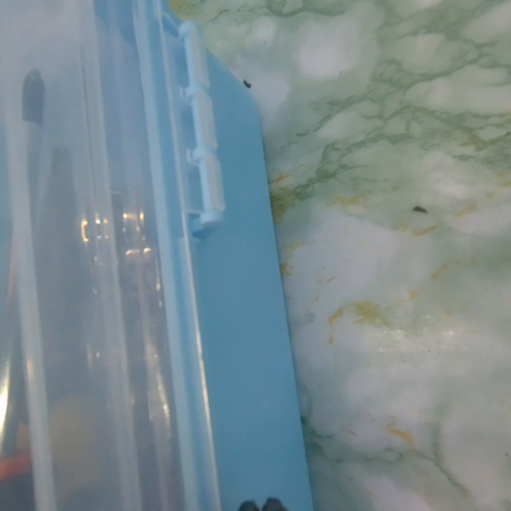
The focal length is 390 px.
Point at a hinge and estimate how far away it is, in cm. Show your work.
Location: (204, 141)
Opposite edges: (190, 22), (210, 223)
Span in the image = √((210 - 190)² + (223 - 22)²) = 202 px
Actual span ≈ 5.1 cm
Distance = focal length × actual span / span in the image = 390 × 5.1 / 202 = 9.8 cm
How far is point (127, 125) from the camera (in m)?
0.11
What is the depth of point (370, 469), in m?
0.14
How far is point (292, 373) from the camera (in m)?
0.15
